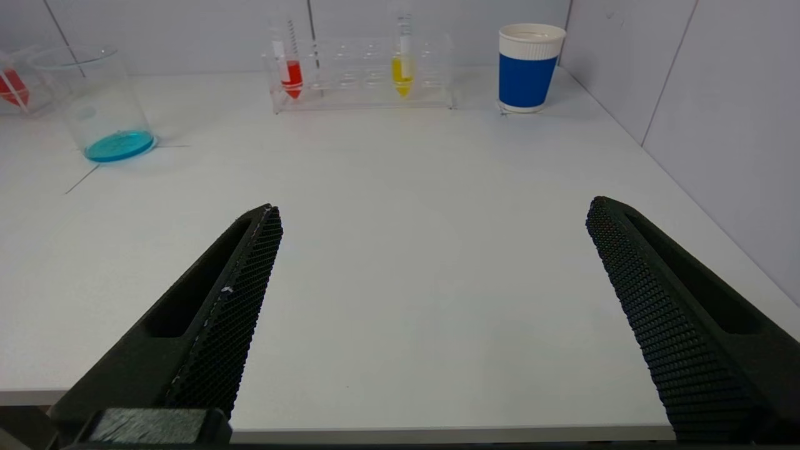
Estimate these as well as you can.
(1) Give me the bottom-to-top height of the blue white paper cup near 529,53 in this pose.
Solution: 9.0 centimeters
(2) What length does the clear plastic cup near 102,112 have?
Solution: 13.2 centimeters
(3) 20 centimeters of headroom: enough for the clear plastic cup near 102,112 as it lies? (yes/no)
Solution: yes
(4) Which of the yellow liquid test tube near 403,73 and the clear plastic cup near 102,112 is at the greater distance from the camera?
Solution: the yellow liquid test tube
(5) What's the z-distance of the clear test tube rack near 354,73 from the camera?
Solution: 57.8 centimeters
